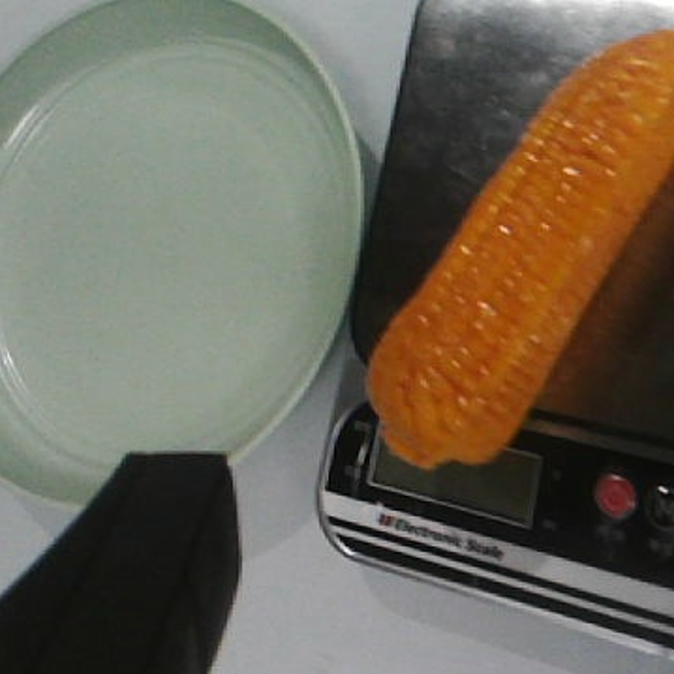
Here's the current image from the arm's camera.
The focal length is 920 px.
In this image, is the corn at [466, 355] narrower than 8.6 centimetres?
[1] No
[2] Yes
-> 2
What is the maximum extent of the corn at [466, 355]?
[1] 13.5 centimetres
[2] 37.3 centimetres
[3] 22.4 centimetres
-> 1
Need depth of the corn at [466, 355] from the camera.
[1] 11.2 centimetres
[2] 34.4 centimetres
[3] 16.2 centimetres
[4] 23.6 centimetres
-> 4
